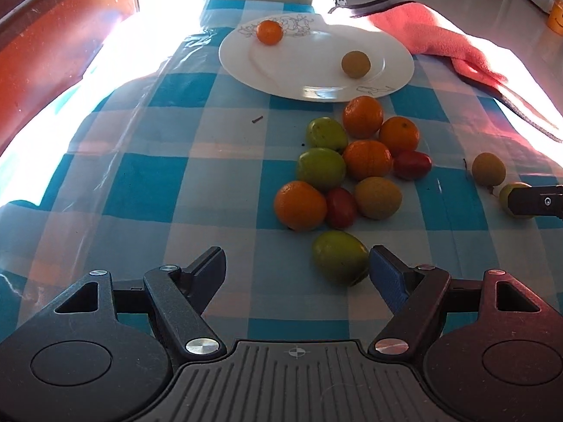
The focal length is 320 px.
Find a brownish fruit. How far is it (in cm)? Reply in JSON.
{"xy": [356, 64], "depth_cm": 28.8}
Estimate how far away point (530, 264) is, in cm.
19.1
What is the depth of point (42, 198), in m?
0.201
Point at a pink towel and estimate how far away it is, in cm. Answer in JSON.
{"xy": [449, 40], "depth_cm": 32.8}
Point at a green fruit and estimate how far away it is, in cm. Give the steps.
Pixel: (340, 257)
Endpoints: (340, 231), (340, 286)
Span in the image = 286 - 231 = 55 px
Physical span: about 3.1 cm
Distance = focal length * physical span / span in the image = 320 * 3.1 / 55 = 18.0 cm
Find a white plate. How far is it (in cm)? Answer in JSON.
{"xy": [298, 79], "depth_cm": 30.0}
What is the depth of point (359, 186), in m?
0.202
